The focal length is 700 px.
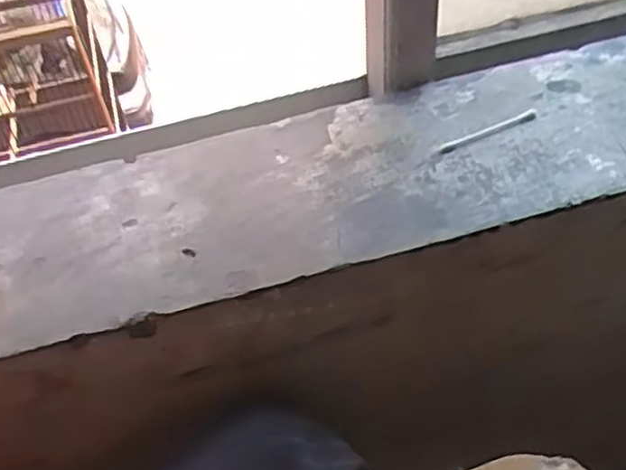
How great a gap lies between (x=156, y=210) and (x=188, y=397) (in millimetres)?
128

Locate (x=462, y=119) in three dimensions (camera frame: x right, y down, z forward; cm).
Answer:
(10.6, -8.0, 51.0)

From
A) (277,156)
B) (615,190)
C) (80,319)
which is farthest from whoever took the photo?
(277,156)

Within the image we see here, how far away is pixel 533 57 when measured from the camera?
1.787 feet

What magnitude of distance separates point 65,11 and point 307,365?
86.1cm

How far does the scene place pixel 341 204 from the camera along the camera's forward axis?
461mm

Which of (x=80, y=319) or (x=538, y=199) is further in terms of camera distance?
(x=538, y=199)

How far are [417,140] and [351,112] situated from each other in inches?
2.19

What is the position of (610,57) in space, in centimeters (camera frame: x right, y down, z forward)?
(22.0, -12.9, 54.1)

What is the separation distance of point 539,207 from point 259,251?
0.18 m

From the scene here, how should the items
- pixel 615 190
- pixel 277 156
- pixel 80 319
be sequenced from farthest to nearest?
pixel 277 156 > pixel 615 190 > pixel 80 319

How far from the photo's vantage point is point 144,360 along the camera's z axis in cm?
43.1

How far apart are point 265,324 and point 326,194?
3.77 inches

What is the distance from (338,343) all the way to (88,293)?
0.17 meters

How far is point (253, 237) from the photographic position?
44.3cm

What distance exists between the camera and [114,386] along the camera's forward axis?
443mm

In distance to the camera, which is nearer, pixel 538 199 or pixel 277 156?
pixel 538 199

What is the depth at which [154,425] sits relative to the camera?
18.50 inches

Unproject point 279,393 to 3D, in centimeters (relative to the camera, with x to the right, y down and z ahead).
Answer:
(-2.4, 11.3, 48.6)

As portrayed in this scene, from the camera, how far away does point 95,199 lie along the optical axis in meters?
0.48

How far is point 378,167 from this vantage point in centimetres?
48.3

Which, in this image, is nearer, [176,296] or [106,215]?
[176,296]

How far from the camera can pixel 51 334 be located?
0.40 meters
